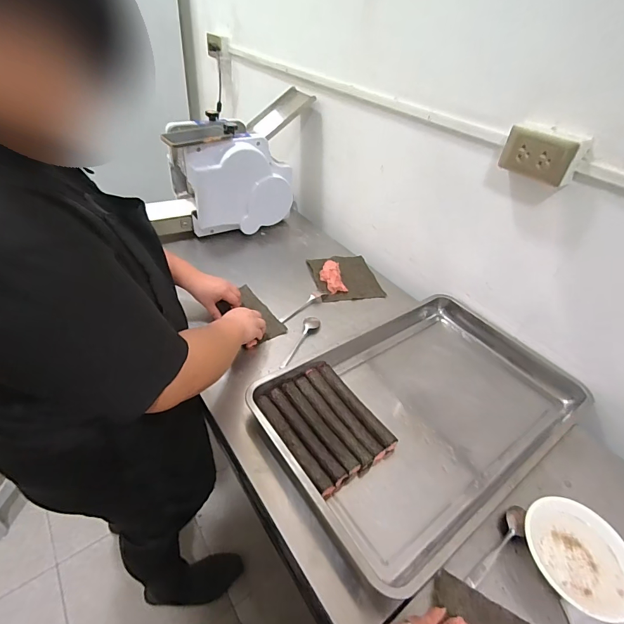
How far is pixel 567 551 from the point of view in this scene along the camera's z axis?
1.751 ft

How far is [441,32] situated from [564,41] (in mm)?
267

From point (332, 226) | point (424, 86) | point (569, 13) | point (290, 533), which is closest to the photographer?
point (290, 533)

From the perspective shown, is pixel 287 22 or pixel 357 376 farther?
pixel 287 22

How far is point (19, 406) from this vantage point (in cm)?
45.0

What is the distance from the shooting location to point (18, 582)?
108.9cm

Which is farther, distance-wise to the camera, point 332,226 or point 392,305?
point 332,226

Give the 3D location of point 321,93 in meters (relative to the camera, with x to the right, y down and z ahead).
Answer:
(0.029, -0.638, 1.068)

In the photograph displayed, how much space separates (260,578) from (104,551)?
48.6cm

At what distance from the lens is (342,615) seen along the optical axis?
1.555ft

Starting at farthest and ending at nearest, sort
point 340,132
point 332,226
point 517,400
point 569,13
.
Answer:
point 332,226 → point 340,132 → point 517,400 → point 569,13

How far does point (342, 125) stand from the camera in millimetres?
1062

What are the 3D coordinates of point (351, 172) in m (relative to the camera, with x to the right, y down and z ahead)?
(0.118, -0.421, 1.107)

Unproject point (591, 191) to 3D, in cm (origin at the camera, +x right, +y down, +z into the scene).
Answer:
(46.9, -20.2, 61.3)

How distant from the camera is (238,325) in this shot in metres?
0.68

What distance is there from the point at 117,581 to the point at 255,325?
0.91 metres

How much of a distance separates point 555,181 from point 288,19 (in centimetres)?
102.2

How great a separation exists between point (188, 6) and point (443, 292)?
1.50m

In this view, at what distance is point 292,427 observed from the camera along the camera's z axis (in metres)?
0.64

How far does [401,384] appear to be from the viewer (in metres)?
0.79

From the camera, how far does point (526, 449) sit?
25.33 inches

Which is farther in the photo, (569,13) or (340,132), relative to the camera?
(340,132)

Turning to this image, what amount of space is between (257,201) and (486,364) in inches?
30.04
